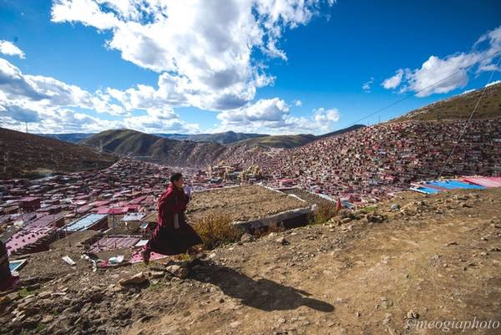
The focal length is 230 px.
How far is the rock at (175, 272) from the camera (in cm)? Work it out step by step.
Edge pixels: (165, 268), (188, 274)
Real size ≈ 38.9 cm
Size in pixels = √((188 - 165)² + (274 - 268)²) = 24 px
Depth = focal length · real size / size in pixels = 230 · 38.9 / 24 = 372.8 cm
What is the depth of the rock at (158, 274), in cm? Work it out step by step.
Edge pixels: (149, 273), (164, 273)
Real size ≈ 25.3 cm
Size in pixels = 164 - 149 = 15 px
Depth = focal length · real size / size in pixels = 230 · 25.3 / 15 = 387.9 cm
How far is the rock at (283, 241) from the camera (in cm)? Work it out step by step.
Edge pixels: (276, 239), (289, 243)
Real size ≈ 30.6 cm
Size in pixels = √((289 - 276)² + (243 - 239)²) = 14 px
Depth = focal length · real size / size in pixels = 230 · 30.6 / 14 = 502.7 cm
